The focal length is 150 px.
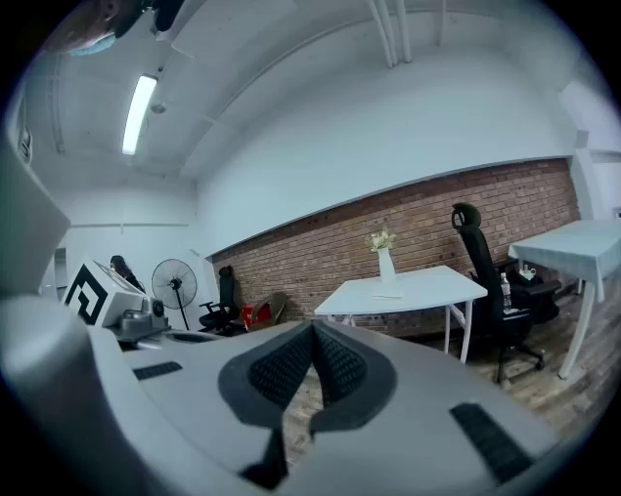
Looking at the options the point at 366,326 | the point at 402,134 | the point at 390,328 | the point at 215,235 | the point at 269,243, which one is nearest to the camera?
the point at 402,134

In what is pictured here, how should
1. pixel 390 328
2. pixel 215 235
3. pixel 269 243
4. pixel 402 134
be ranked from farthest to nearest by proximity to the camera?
pixel 215 235 → pixel 269 243 → pixel 390 328 → pixel 402 134

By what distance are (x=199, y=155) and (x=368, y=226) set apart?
3.20 m

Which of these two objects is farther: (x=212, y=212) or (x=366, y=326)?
(x=212, y=212)

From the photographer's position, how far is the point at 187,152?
198.4 cm

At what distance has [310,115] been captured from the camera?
1314mm

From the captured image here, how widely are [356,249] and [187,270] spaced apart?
8.579 ft

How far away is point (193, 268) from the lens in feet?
8.13

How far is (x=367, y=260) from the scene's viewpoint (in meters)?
1.30

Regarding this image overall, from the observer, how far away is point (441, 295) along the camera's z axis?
0.49m

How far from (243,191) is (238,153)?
71.7cm

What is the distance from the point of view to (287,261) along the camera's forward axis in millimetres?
1746

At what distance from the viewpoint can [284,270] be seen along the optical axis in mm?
1776

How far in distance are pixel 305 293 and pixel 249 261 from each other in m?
1.01

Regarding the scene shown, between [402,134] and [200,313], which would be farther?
[200,313]

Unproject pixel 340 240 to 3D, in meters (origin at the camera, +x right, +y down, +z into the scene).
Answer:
(0.293, -0.071, 1.410)

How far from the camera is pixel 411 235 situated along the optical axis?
1.10 metres

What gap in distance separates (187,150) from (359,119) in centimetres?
290.5

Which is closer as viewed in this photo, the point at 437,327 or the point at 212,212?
the point at 437,327

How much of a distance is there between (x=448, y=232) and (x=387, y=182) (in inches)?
25.81

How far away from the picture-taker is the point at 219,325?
1.94m

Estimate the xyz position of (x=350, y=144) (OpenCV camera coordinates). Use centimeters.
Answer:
(36.3, -94.7, 115.4)

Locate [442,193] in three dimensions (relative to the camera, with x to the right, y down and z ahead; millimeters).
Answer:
(1092, -449, 938)
